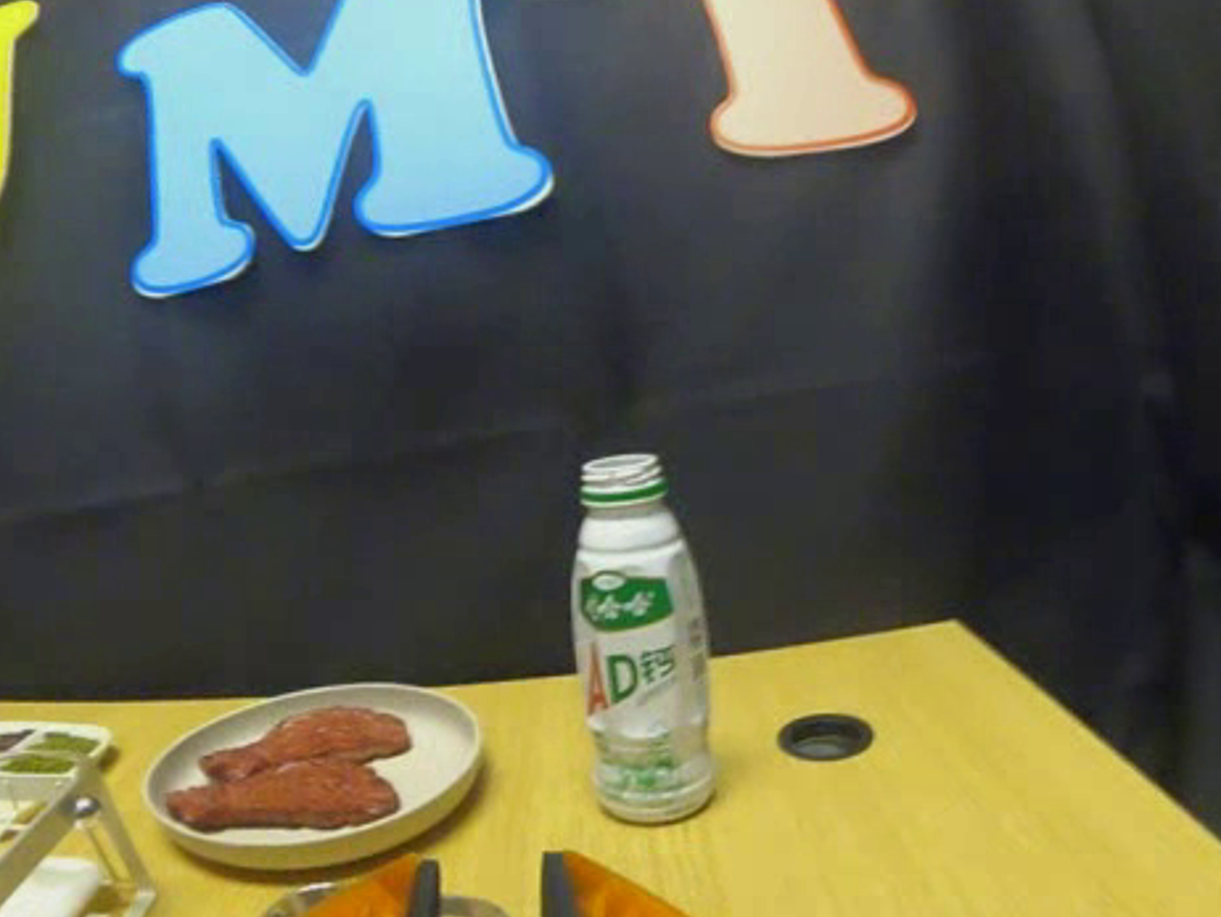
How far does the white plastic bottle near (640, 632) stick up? 0.198 meters
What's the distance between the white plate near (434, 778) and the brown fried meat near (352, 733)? 0.075 meters
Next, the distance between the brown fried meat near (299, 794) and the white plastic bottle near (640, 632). 0.216 meters
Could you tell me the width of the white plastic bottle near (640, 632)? 0.060 meters
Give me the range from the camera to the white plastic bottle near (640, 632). 0.374 meters
